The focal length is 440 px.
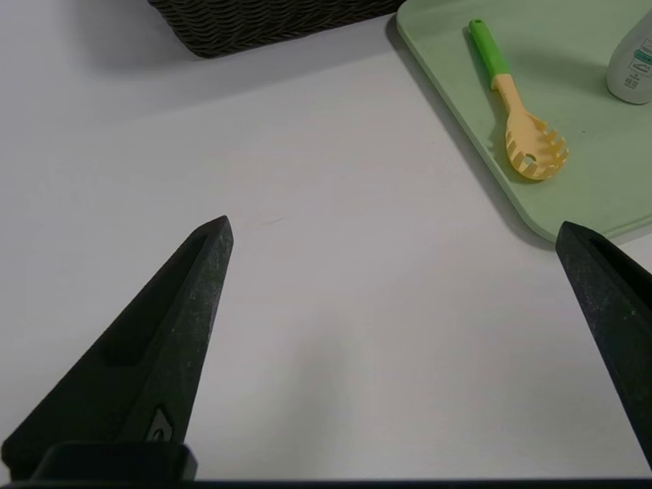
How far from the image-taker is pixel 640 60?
0.294 m

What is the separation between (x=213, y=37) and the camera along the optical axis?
1.148 ft

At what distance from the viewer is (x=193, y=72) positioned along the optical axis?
1.209ft

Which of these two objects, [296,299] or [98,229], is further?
[98,229]

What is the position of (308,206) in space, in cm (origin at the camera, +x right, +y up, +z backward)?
(-1.1, 2.5, -29.5)

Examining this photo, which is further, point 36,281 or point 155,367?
point 36,281

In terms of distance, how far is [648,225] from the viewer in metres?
0.270

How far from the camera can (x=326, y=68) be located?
36.2 centimetres

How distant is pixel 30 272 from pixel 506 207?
30.7cm

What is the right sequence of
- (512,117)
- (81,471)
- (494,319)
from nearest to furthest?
1. (81,471)
2. (494,319)
3. (512,117)

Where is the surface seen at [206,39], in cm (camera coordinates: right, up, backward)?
(-9.3, 16.1, -34.9)

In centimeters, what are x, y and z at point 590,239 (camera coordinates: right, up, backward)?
(6.7, 0.1, -10.5)

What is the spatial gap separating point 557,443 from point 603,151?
207 millimetres

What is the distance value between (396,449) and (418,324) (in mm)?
68

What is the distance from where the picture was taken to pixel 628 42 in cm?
29.8

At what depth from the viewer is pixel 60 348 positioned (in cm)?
25.8

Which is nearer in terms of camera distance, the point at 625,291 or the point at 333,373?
the point at 625,291

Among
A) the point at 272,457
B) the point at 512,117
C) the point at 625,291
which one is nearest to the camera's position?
the point at 625,291

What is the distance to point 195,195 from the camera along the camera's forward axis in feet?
1.002

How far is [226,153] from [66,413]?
0.273 m

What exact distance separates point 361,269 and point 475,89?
0.179 metres

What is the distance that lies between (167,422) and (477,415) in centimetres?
18.7

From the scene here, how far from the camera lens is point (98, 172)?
0.322m
